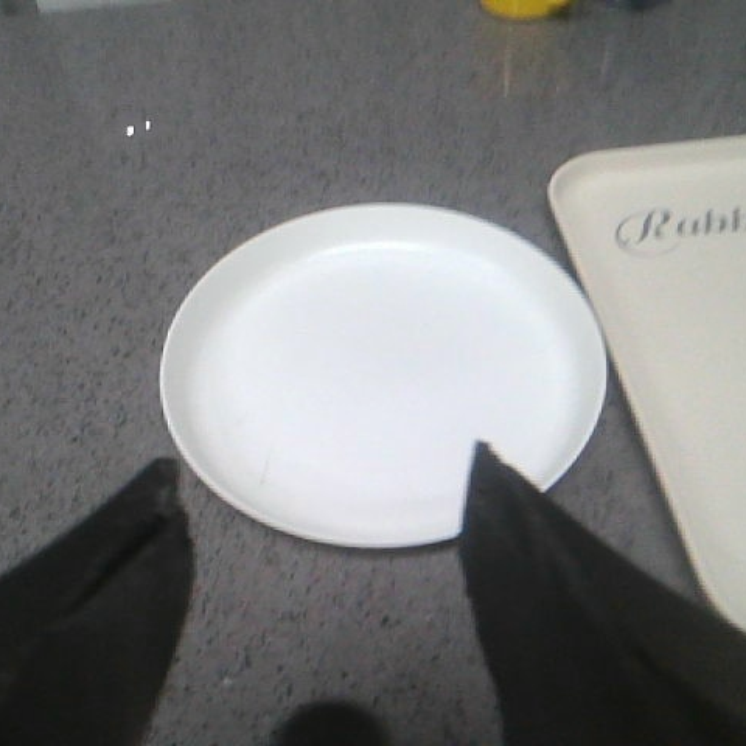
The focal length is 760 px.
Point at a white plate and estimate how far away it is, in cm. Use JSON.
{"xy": [366, 341], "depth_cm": 34.8}
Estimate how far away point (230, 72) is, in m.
0.519
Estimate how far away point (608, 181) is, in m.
0.398
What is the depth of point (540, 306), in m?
0.343
